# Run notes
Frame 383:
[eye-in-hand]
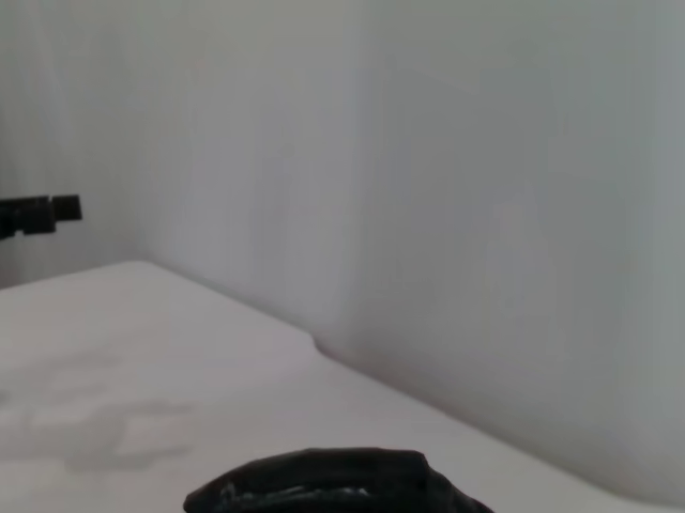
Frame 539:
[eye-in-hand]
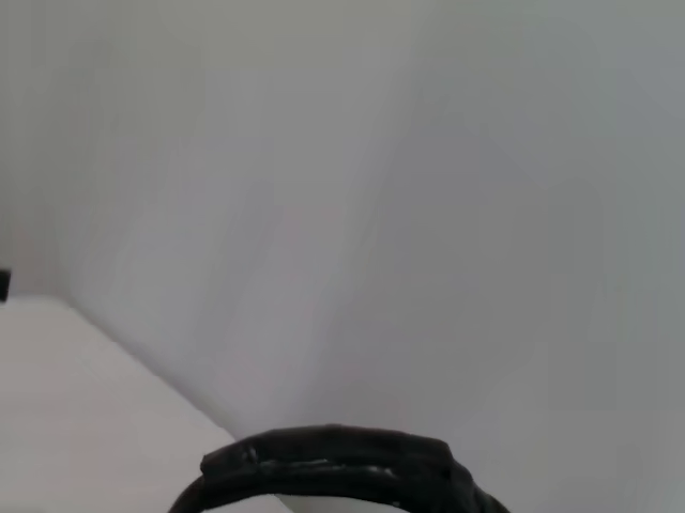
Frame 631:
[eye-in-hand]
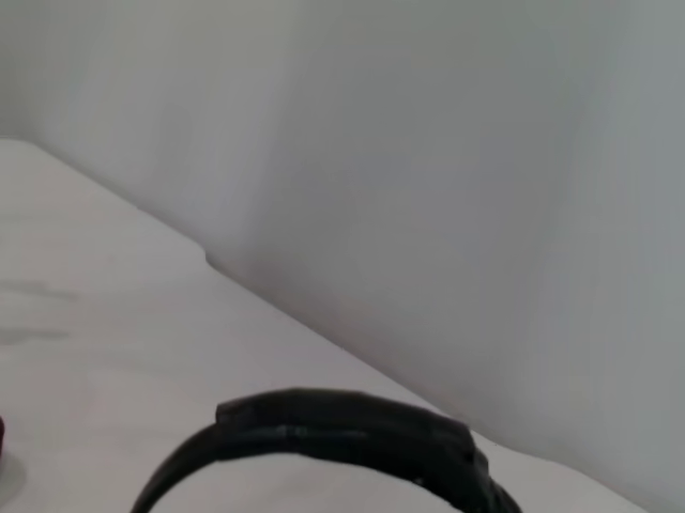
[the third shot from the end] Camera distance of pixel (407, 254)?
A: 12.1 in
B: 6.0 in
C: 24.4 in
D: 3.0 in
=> C
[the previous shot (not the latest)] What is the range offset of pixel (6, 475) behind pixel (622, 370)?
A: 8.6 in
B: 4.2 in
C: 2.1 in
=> B
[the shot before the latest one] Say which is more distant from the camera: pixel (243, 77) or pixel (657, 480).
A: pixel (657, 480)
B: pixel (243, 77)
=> B
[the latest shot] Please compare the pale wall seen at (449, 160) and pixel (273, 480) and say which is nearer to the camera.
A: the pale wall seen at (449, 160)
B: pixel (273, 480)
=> B
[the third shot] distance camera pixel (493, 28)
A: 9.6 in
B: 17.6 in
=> B
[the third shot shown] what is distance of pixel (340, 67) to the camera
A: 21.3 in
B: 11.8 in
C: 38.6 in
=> A
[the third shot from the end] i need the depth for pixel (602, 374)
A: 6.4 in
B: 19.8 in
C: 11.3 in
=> B
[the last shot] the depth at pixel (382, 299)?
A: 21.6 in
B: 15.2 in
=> A
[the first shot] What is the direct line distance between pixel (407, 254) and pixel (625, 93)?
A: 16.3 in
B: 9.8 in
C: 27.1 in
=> B
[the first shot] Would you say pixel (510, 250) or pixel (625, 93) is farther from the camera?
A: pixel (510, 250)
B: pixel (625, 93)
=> A
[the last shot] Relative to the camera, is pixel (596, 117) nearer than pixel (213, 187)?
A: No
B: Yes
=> B
